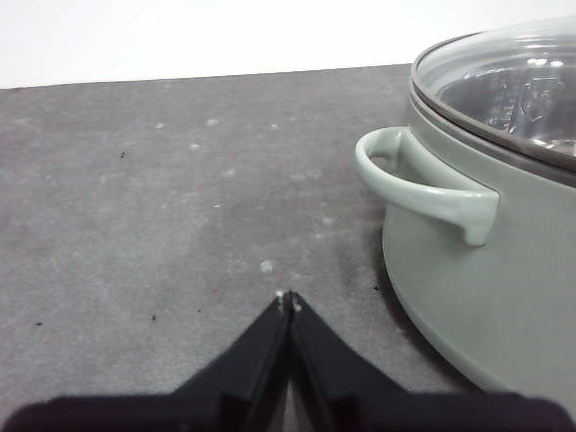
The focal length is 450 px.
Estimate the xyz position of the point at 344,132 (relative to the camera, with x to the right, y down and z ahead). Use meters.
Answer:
(0.066, -0.096, 0.518)

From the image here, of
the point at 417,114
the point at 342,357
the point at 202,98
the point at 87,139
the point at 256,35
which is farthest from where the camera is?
the point at 256,35

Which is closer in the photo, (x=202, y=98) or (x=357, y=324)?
(x=357, y=324)

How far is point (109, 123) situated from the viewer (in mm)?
562

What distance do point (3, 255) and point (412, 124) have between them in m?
0.313

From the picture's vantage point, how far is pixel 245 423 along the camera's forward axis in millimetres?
71

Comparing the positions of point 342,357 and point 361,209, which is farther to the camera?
point 361,209

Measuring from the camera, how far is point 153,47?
27.13 inches

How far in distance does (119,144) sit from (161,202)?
5.83 inches

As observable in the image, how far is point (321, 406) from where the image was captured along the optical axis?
0.257ft

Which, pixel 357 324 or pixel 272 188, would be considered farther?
pixel 272 188

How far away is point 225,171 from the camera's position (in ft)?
1.470

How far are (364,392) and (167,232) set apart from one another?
307 millimetres

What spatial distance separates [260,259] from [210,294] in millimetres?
48

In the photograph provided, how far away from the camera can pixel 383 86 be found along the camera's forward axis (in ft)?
2.128

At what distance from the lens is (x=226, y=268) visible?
1.060ft

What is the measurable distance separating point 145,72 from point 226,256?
0.486 metres

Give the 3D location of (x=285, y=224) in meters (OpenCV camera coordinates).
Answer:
(-0.002, 0.007, 0.368)

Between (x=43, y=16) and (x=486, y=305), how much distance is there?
713 mm

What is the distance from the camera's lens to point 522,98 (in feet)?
0.996

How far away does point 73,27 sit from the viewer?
0.662 metres

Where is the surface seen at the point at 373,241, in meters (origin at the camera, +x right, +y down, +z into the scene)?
(0.066, 0.019, 0.344)

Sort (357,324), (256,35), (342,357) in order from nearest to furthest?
1. (342,357)
2. (357,324)
3. (256,35)
